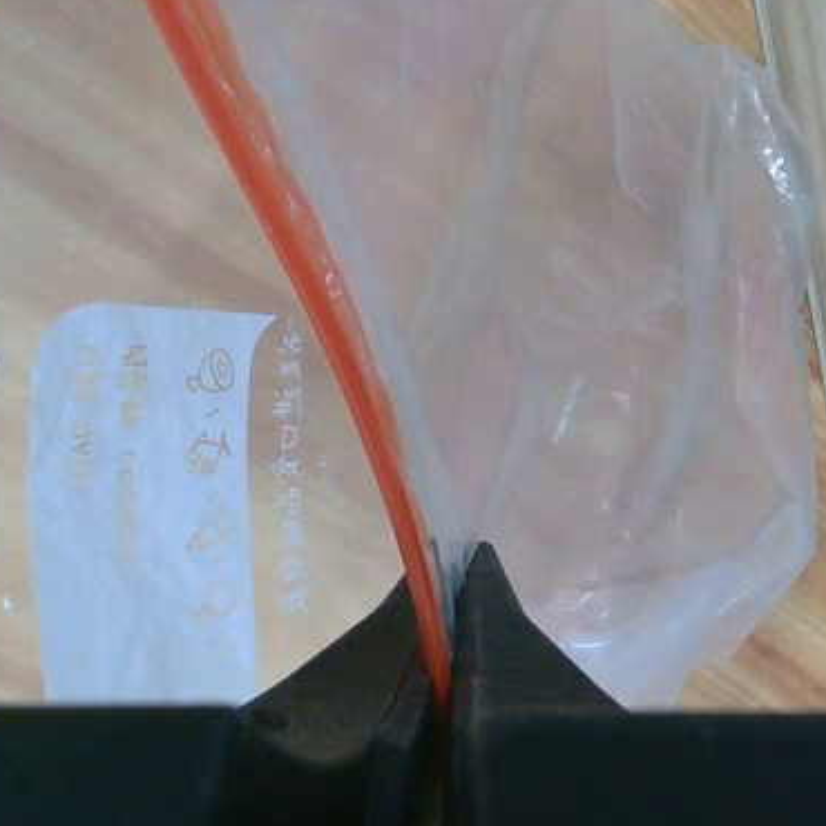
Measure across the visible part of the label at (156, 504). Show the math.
Physical span ≈ 6.5 cm
Endpoints: (29, 499), (247, 509)
Span in the image = √((247 - 29)² + (509 - 499)²) = 218 px
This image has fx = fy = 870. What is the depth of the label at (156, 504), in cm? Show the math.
Depth = focal length · physical span / span in the image = 870 · 6.5 / 218 = 25.9 cm
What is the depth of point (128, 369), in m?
0.268
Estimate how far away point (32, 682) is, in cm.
27.4
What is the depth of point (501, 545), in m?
0.315
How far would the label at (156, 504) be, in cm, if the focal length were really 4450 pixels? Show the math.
Depth = focal length · physical span / span in the image = 4450 · 6.5 / 218 = 132.7 cm
